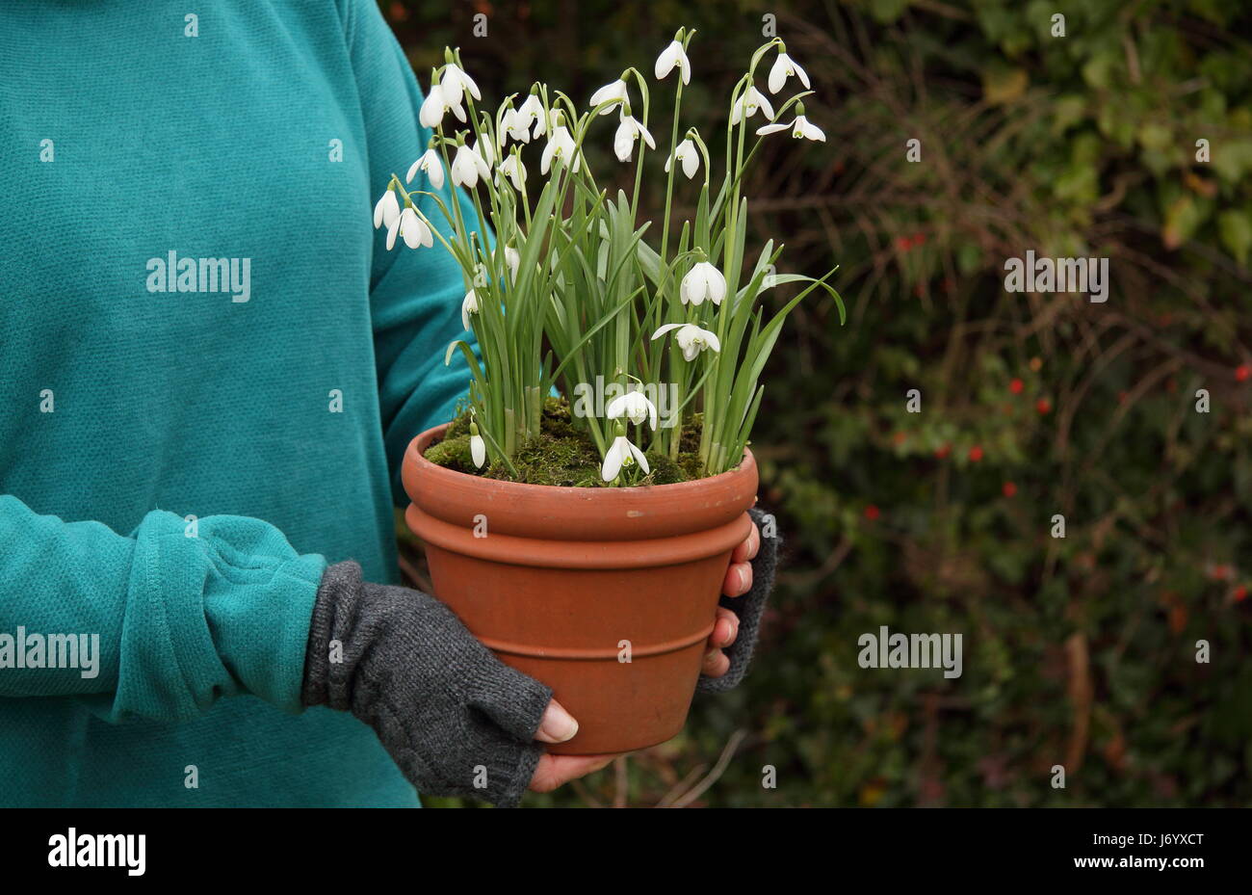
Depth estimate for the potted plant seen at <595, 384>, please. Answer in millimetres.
Maybe 1040 millimetres.
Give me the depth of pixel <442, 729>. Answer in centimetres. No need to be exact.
Roughly 97 centimetres from the viewpoint.
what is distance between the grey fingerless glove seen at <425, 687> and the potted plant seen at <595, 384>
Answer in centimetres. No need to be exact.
~20 centimetres
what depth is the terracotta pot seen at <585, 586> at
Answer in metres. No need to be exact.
The camera is 0.97 metres from the terracotta pot seen at <585, 586>.
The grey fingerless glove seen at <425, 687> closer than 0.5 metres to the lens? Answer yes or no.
no
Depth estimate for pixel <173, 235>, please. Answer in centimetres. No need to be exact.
Close to 102 centimetres.
